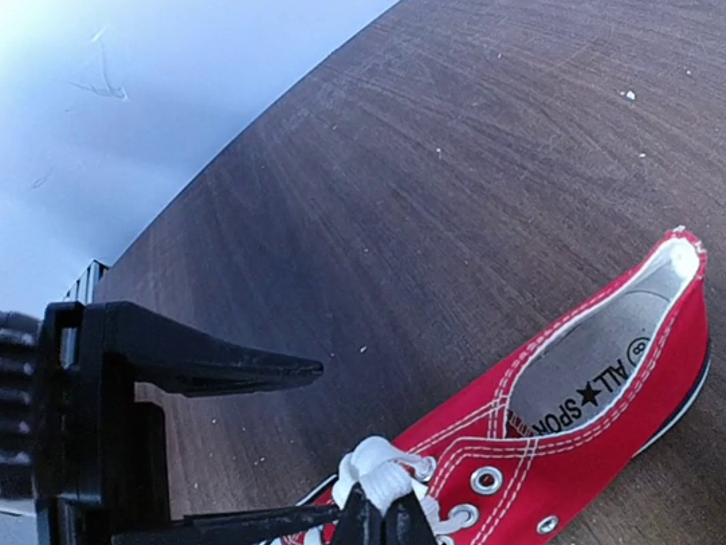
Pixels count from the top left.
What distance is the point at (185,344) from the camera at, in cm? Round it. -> About 15 cm.
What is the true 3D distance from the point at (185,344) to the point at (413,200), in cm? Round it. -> About 20 cm.
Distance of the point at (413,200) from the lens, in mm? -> About 304 mm.
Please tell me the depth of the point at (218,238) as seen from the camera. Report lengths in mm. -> About 419 mm.
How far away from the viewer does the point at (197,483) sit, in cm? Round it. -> About 28 cm.
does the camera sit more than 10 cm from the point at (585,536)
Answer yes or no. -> Yes.
